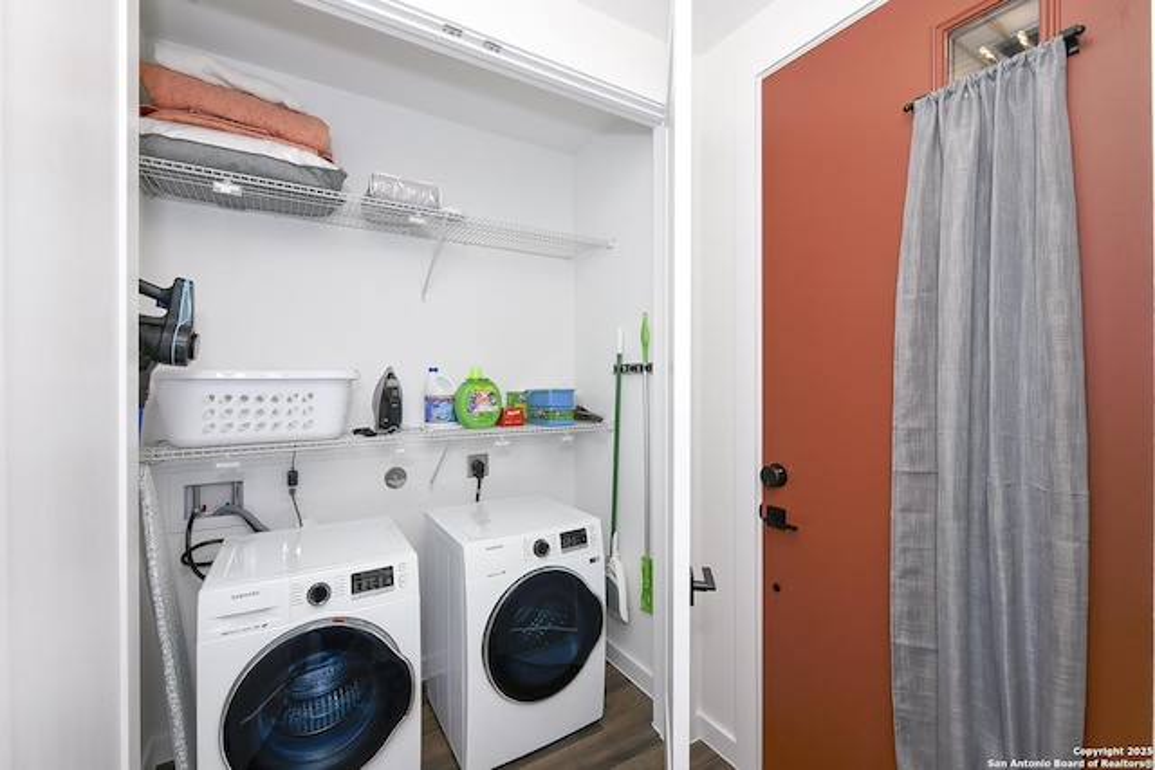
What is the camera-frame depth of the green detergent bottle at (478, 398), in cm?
199.0
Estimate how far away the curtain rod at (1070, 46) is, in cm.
91.6
